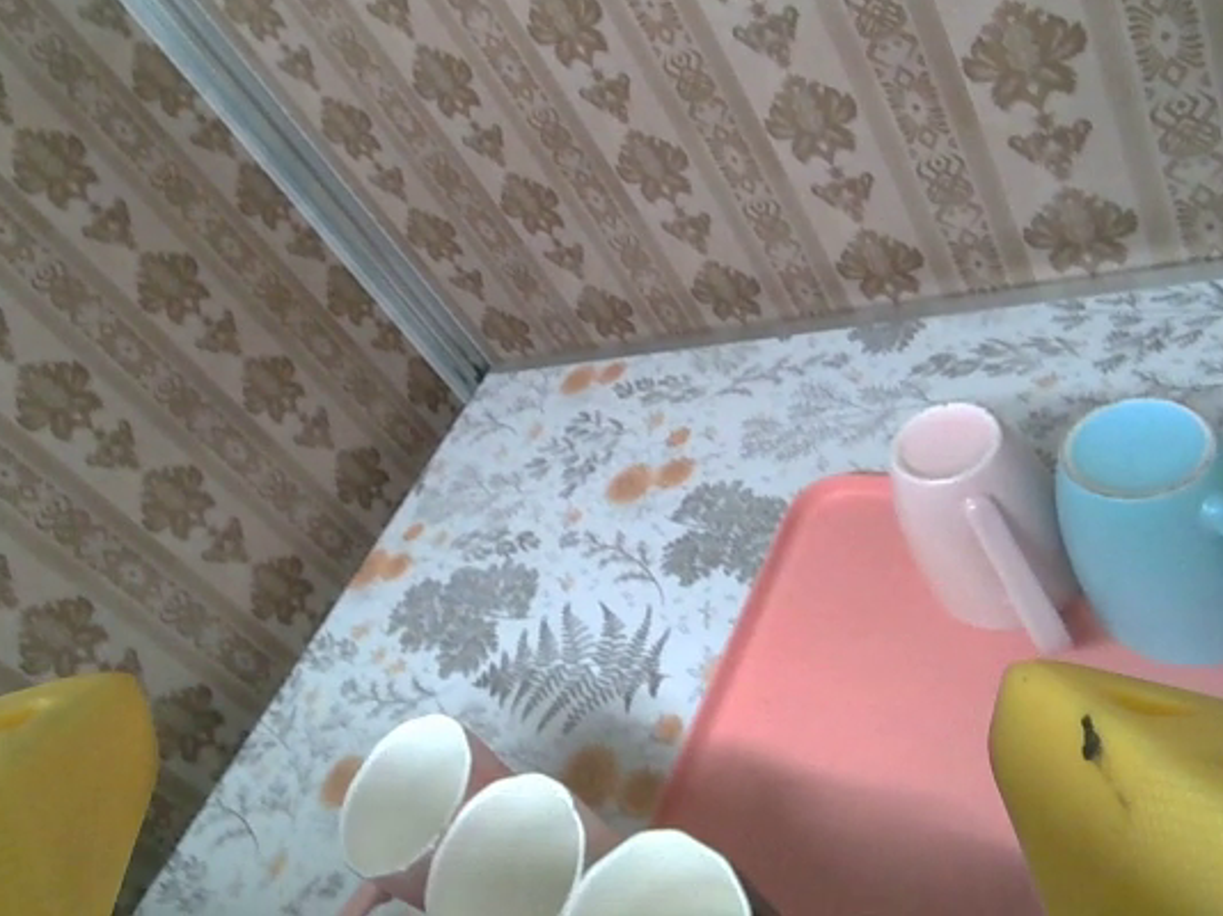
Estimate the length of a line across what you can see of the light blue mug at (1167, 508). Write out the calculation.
Actual size ≈ 12.1 cm
Endpoints: (1148, 399), (1195, 662)
Apparent size = sqrt((1195 - 1148)^2 + (662 - 399)^2) = 267 px
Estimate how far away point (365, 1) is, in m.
0.734
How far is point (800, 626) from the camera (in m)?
0.522
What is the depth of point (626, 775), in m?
0.518
